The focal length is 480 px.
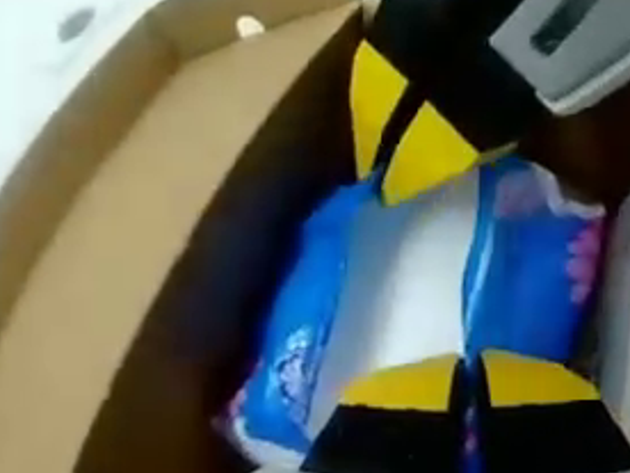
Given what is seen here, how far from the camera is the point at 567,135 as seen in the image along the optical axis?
0.148 m

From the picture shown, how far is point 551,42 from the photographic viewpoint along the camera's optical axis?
0.089 metres

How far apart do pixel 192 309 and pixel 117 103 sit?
0.540 ft

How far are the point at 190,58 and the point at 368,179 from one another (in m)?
0.163

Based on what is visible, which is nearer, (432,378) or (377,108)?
(432,378)

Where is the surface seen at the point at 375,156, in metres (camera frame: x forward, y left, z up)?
(0.143, -0.018, 0.024)

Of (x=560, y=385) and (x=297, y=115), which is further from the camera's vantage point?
(x=297, y=115)

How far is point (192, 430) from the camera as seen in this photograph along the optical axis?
0.145 meters

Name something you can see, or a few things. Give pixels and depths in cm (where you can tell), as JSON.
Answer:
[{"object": "open cardboard shoe box", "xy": [92, 284]}, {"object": "blue-and-white soft pack", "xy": [409, 305], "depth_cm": 14.0}]

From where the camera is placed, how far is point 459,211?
141mm

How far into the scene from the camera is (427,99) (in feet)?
0.383

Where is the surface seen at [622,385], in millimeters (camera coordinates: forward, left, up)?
(108, -78, -45)

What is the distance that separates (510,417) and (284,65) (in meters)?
0.123

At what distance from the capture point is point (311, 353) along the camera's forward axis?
14.0cm

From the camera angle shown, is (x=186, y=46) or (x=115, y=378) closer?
(x=115, y=378)

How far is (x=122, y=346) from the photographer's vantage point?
116mm

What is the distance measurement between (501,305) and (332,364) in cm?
5.2

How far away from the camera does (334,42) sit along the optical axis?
0.147m
